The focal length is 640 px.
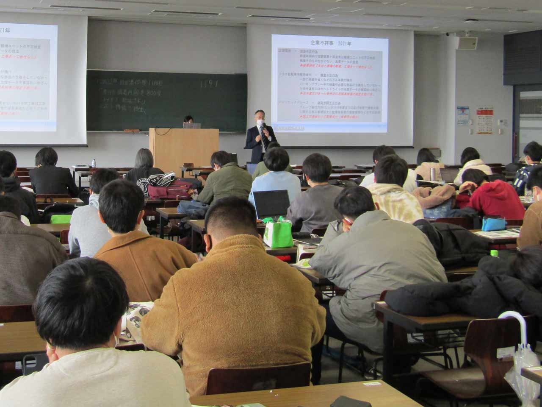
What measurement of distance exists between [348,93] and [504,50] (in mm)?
3571

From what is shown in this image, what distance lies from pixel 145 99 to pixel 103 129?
88cm

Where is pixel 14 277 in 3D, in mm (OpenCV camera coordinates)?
(-1122, 323, 2783)

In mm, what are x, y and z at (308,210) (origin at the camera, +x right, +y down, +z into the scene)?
(278, 55, 4715)

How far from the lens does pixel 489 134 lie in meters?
12.9

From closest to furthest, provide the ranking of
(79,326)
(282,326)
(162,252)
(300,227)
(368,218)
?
(79,326), (282,326), (162,252), (368,218), (300,227)

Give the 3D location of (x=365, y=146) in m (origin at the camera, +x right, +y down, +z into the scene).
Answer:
(1.80, -1.08, 12.16)

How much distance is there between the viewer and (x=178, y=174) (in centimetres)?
988

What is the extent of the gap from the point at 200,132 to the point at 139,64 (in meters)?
2.02

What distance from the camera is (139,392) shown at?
48.4 inches

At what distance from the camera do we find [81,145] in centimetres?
1056

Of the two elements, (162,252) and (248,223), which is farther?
(162,252)

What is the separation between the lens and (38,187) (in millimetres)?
6777

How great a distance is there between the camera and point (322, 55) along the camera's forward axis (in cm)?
1157

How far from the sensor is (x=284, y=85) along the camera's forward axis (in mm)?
11383

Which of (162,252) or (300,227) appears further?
(300,227)

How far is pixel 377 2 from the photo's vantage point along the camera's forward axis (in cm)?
943

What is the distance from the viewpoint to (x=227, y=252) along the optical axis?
1.98 m

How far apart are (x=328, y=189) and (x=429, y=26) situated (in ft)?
26.1

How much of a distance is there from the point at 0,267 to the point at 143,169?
404 cm

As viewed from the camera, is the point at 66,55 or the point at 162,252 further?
the point at 66,55

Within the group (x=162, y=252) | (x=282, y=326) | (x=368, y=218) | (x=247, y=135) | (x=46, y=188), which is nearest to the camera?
(x=282, y=326)

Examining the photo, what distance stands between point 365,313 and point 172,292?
1478 millimetres
